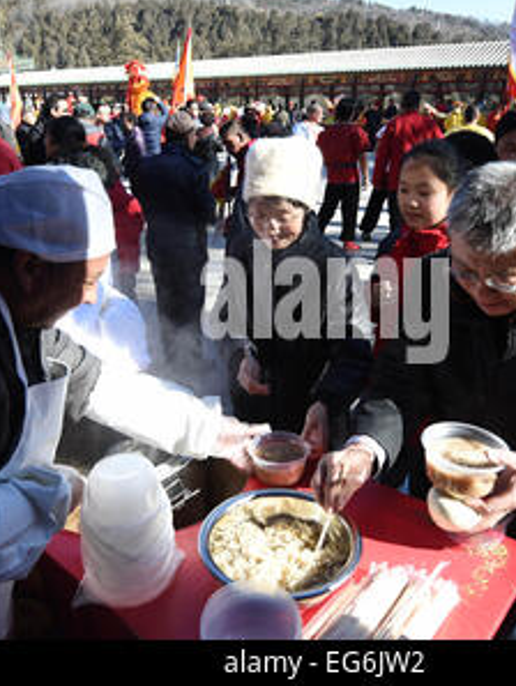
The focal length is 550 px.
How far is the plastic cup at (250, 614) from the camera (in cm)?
112.9
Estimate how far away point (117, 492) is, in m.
1.193
